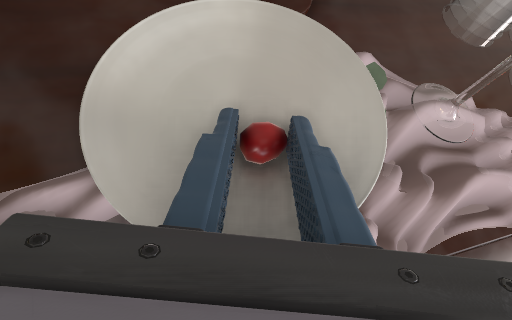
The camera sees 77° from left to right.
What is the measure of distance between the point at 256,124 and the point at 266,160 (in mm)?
23

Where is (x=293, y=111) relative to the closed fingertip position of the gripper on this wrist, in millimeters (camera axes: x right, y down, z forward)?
(22, -15, 25)

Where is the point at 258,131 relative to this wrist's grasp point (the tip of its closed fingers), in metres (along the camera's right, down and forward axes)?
(-0.003, 0.003, -0.015)

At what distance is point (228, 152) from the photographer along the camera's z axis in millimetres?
145

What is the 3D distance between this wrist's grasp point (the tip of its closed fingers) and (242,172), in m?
0.031

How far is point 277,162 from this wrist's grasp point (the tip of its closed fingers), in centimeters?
2.4

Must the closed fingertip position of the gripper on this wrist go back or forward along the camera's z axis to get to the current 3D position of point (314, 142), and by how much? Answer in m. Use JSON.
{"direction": "back", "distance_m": 0.041}

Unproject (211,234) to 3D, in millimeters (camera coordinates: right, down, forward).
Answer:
(-11, 18, 78)

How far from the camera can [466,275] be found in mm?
76

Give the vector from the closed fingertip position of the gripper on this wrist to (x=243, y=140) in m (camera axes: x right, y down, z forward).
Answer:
(-0.012, 0.008, -0.013)

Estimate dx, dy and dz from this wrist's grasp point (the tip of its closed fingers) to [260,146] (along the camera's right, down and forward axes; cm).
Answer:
(-0.2, 1.1, -1.6)

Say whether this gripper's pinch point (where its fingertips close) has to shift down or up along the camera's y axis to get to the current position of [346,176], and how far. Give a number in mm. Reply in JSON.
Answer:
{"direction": "down", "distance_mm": 30}

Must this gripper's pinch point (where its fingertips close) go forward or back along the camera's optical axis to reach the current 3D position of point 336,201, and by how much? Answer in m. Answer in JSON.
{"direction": "back", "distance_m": 0.089}

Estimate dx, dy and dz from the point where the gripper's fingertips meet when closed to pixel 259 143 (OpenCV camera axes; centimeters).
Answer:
(-0.2, 1.0, -1.7)

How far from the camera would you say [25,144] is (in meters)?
0.225

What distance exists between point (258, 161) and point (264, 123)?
2.4cm

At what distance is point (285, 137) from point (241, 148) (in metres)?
0.028

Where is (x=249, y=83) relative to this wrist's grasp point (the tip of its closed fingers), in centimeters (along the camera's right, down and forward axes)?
(-0.9, -3.7, 3.2)

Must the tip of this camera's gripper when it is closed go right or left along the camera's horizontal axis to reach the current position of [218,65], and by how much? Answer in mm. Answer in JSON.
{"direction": "left", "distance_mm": 33}

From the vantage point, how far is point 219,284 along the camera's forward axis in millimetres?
65
